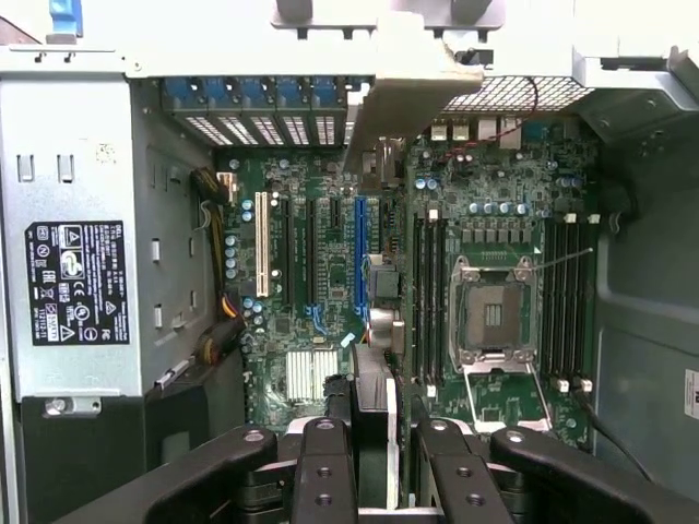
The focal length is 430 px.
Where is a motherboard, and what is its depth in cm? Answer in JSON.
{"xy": [474, 250], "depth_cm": 36.9}
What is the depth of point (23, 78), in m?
0.212
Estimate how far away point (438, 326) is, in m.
0.369
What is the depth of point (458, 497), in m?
0.077
